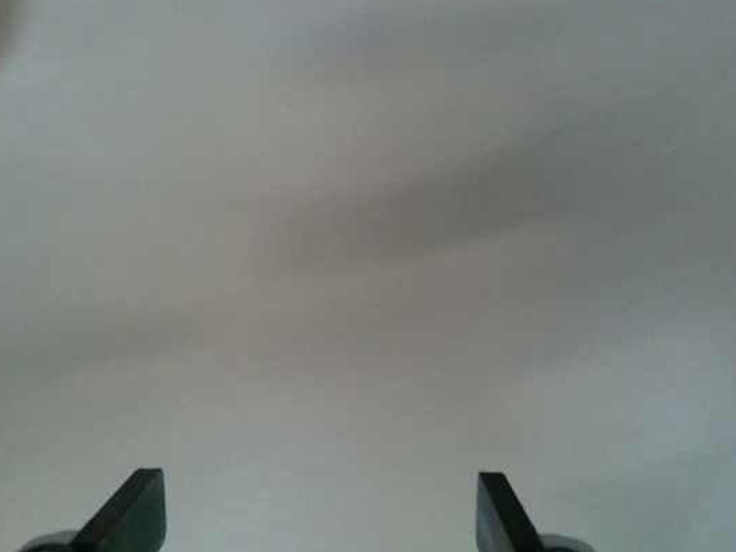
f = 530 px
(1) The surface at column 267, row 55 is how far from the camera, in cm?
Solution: 28.6 cm.
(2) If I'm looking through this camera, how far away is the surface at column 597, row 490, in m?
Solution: 0.486 m.
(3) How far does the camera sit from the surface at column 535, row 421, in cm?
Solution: 43.5 cm.
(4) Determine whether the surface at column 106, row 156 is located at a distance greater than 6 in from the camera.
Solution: Yes.
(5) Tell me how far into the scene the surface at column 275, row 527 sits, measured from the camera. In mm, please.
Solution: 450 mm.
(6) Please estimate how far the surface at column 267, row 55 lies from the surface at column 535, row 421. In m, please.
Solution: 0.340 m.
